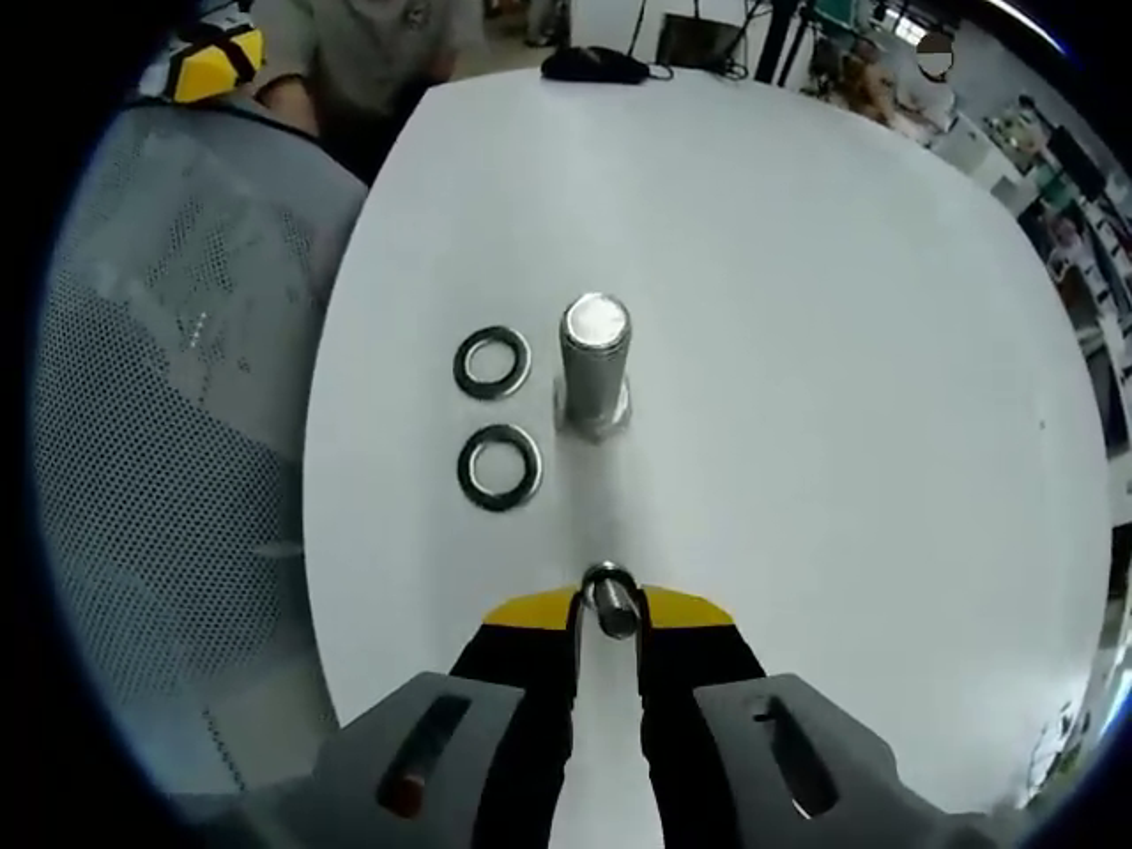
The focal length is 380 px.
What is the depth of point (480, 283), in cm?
17.9
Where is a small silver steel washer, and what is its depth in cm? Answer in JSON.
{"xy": [611, 602], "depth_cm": 11.6}
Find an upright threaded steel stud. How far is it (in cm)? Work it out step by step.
Location: (595, 368)
Edge pixels: (564, 364), (625, 366)
Size in the image = √((625 - 564)² + (366 - 364)²) = 61 px
Physical size ≈ 1.7 cm
Distance from the camera = focal length · physical size / size in the image = 380 · 1.7 / 61 = 10.6 cm
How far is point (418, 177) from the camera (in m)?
0.214
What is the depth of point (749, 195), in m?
0.207
